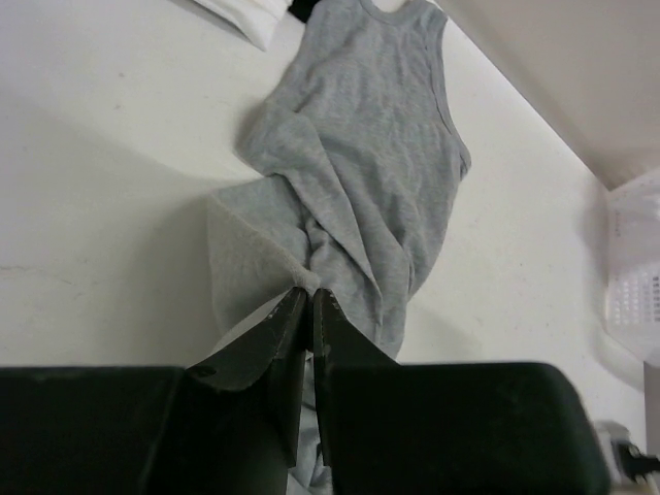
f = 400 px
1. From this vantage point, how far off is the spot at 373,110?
412 mm
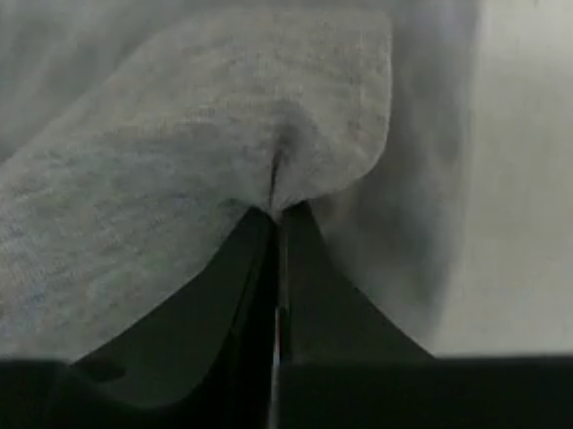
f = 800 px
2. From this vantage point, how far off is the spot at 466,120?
186 mm
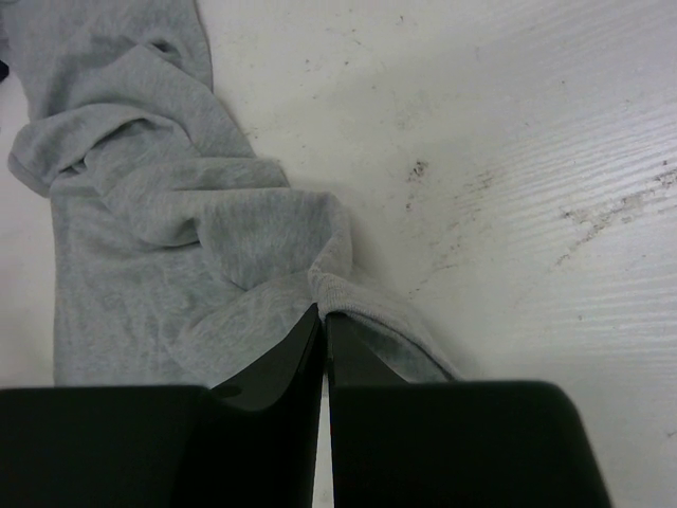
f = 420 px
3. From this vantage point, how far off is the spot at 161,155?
276 mm
